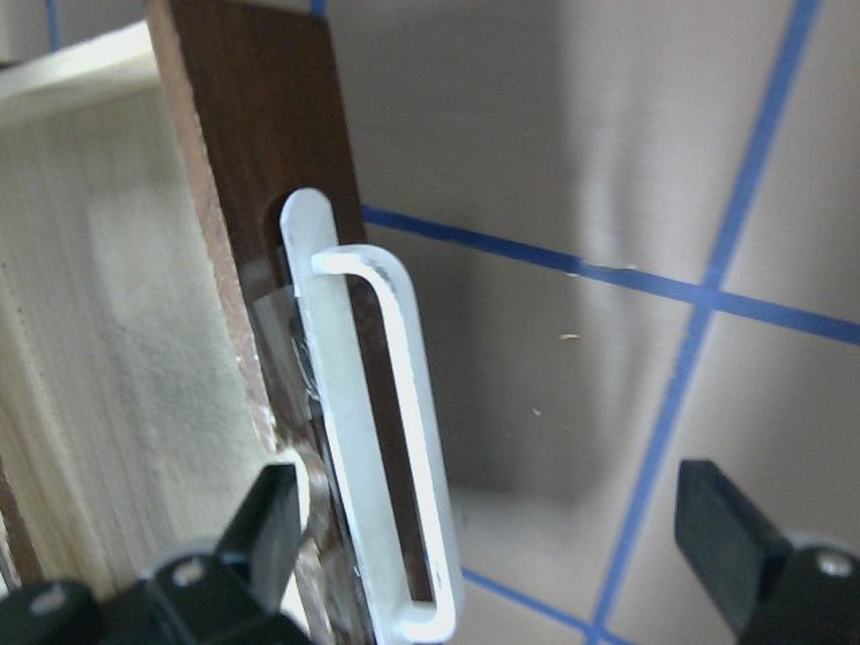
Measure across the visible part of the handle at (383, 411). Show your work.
True span ≈ 3.8 cm
Edge pixels: (326, 425), (432, 401)
Span in pixels = √((432 − 326)² + (425 − 401)²) = 109 px
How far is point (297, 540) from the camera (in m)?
0.14
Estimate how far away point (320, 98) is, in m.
0.22
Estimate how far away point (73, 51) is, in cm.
20.8
